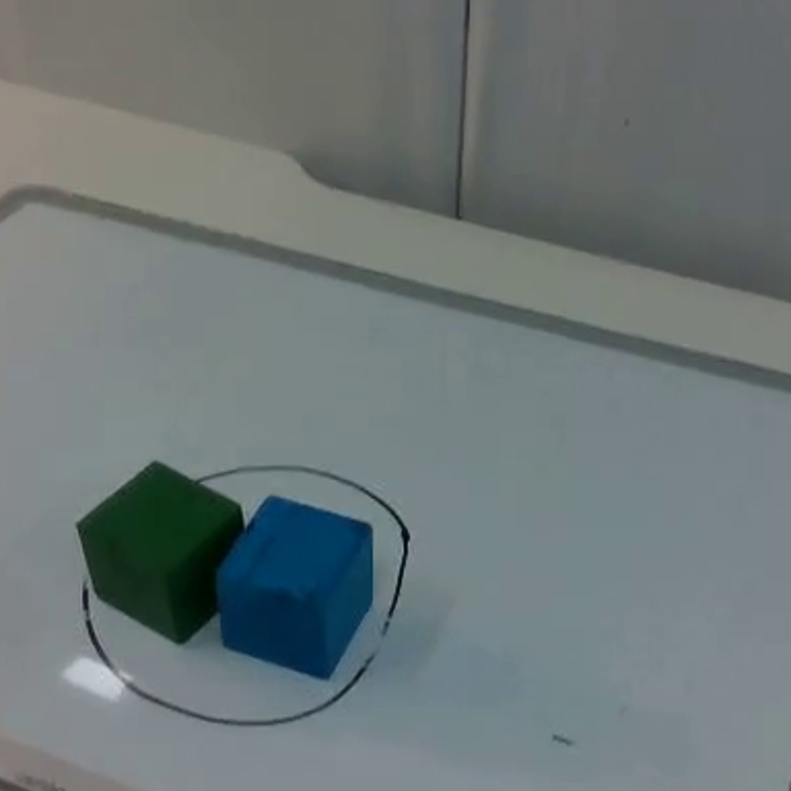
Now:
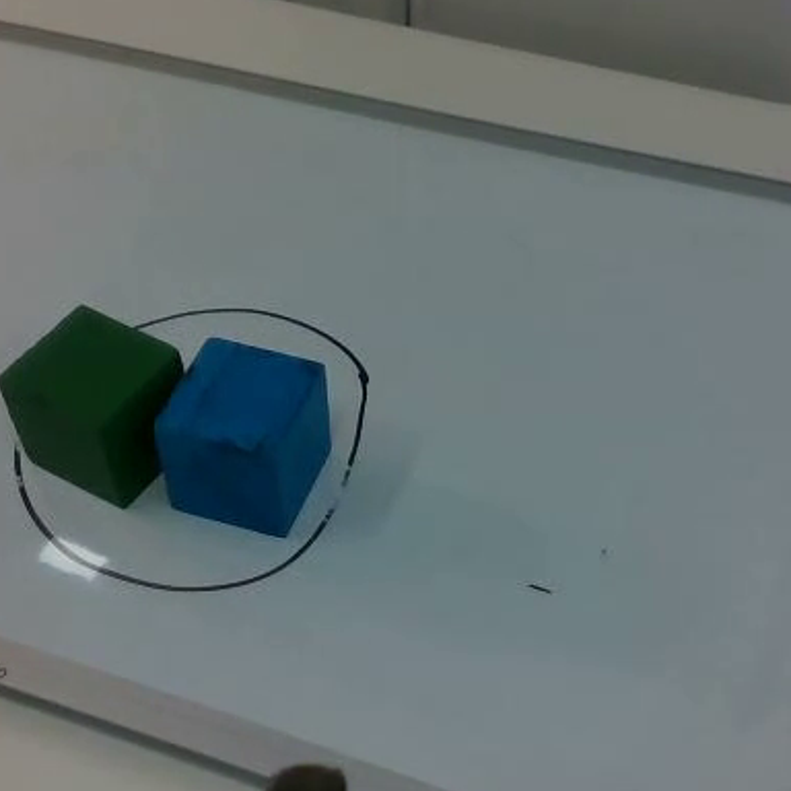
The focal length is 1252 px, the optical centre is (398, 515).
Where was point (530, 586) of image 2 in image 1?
[553, 736]
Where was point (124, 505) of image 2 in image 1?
[180, 642]
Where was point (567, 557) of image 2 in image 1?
[588, 712]
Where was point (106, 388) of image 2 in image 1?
[174, 535]
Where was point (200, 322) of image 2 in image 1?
[256, 478]
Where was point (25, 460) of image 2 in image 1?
[93, 597]
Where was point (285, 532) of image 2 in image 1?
[327, 675]
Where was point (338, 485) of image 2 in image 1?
[378, 634]
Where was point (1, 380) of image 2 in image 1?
[80, 524]
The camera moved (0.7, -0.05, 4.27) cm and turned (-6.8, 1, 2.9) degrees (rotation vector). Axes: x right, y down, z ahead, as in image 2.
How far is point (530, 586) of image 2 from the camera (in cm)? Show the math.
Match in image 1: (553, 736)
Lens distortion: small
With the camera's turn undone = (553, 736) rotated by (6.8, -1, -2.9) degrees = (536, 578)
Shift in y = 578 - 586 = -8 px, too small to triangulate
Depth by eye: about 46.9 cm
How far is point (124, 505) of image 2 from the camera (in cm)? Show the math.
Match in image 1: (180, 642)
Lens distortion: small
With the camera's turn undone = (180, 642) rotated by (6.8, -1, -2.9) degrees = (162, 505)
Shift in x = 162 - 124 = 38 px
Pixels from centre = 162 - 398 = -236 px
Depth = (focal length * move right - pixels from centre * move ahead) / shift = (1252 * 0.7 - (-236) * 4.27) / 38 = (876.4 - (-1007.72)) / 38 = 1884.12 / 38 = 49.6 cm
